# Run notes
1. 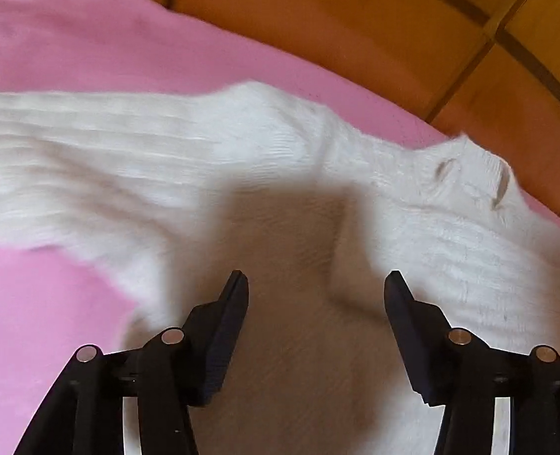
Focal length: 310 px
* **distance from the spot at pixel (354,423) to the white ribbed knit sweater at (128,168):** 18.0 centimeters
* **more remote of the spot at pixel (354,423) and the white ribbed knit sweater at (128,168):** the white ribbed knit sweater at (128,168)
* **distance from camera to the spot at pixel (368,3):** 27.9 centimeters
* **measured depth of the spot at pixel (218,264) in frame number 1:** 14.6 centimeters
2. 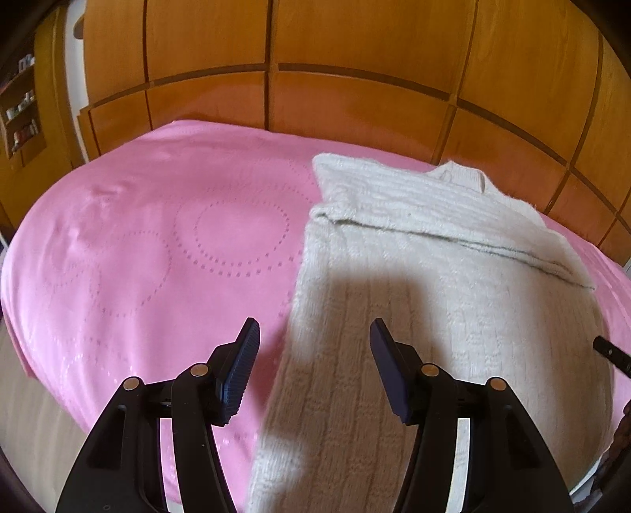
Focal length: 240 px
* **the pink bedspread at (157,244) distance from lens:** 21.3 centimeters
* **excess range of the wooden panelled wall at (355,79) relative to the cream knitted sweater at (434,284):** 17.5 centimeters
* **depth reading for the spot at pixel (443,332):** 16.9 centimeters
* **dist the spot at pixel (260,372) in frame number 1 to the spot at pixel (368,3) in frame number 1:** 37.4 centimeters
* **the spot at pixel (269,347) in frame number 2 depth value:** 16.4 centimeters
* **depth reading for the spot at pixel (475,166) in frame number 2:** 44.1 centimeters
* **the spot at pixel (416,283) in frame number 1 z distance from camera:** 17.5 centimeters
